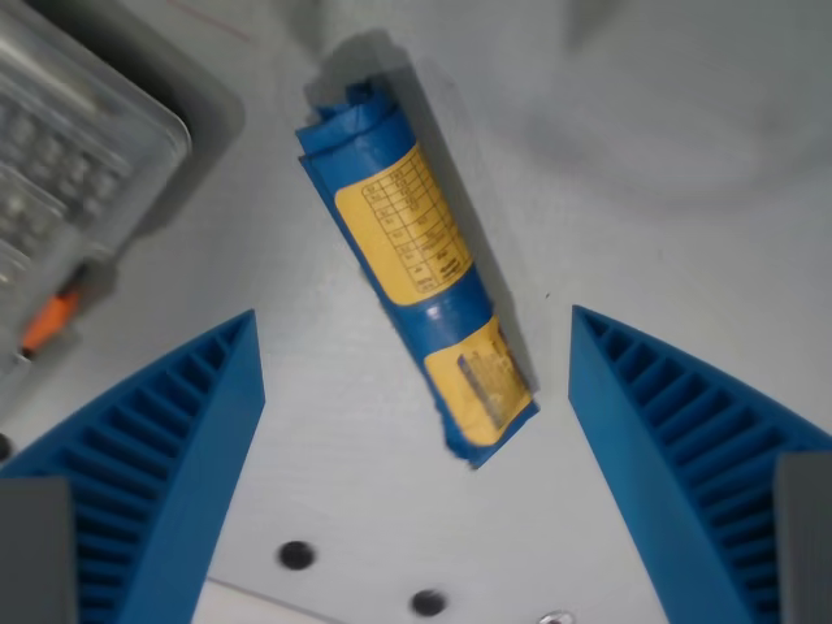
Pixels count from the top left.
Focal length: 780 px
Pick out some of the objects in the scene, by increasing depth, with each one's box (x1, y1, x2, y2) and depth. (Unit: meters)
1. blue rolled plastic bag: [296, 83, 538, 468]; 0.257 m
2. clear plastic case: [0, 3, 190, 369]; 0.260 m

